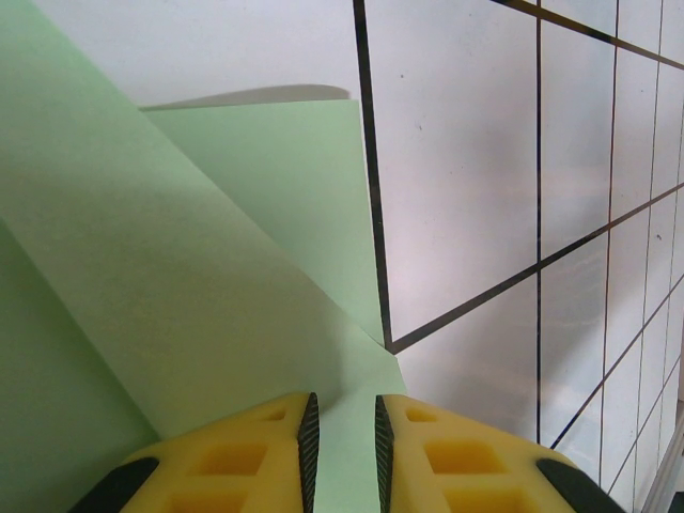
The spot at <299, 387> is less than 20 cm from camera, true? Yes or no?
Yes.

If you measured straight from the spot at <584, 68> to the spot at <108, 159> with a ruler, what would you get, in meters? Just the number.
0.213

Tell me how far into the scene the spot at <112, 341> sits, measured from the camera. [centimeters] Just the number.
6.6

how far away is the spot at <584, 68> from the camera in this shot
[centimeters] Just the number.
19.6

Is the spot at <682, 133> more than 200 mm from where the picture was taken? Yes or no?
Yes.

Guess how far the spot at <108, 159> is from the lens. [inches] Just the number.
2.5

